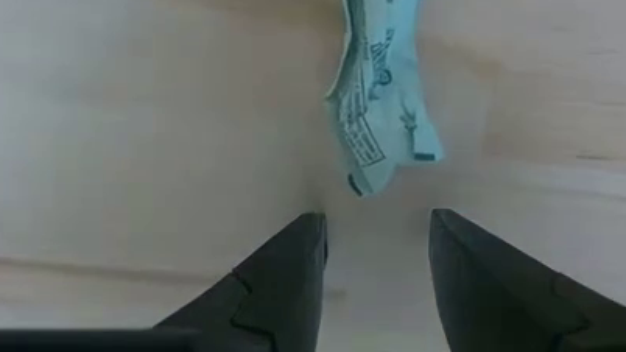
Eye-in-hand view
front-most of the surface at x=559, y=249, the single sachet @ x=382, y=30 = the single sachet @ x=382, y=30
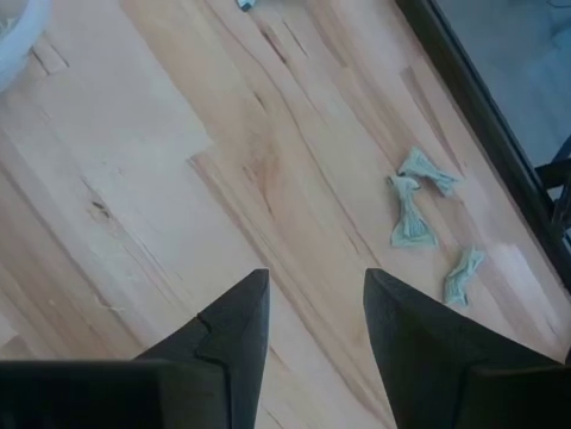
front-most of the surface at x=537, y=84, the dark frame rail @ x=495, y=142 = the dark frame rail @ x=495, y=142
